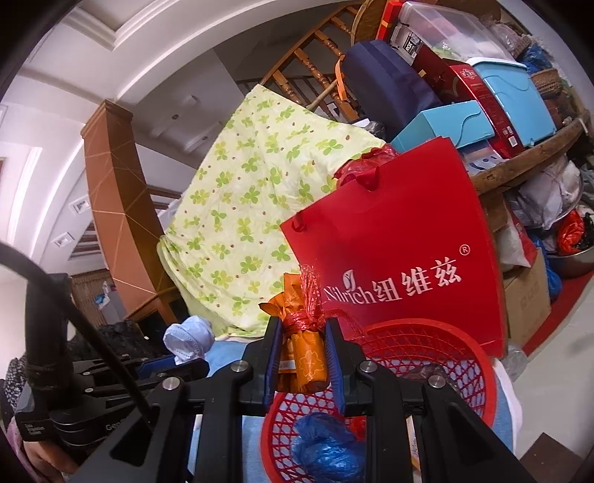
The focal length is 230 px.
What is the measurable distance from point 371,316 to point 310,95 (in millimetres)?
4225

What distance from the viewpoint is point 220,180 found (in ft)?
4.144

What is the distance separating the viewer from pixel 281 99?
3.478 ft

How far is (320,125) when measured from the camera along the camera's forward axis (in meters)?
0.819

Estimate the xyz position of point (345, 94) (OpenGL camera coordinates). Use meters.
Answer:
(0.139, 0.528, -0.565)

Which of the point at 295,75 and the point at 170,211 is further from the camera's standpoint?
the point at 170,211

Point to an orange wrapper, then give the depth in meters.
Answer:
(302, 356), 0.104 meters

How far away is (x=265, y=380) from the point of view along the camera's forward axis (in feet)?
0.249

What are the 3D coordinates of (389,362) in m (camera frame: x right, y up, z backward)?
(0.121, -0.137, -0.275)

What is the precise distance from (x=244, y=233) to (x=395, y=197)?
110.1cm

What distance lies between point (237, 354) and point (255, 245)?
1.989 ft

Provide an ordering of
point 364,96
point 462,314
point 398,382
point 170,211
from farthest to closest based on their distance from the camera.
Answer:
point 170,211 → point 364,96 → point 462,314 → point 398,382

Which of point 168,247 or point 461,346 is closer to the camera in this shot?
point 461,346

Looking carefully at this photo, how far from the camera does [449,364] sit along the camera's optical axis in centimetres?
20.1

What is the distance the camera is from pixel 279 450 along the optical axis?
176 mm

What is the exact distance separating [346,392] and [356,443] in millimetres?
166

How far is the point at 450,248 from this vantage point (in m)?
0.227

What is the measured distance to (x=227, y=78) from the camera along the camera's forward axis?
6.722ft
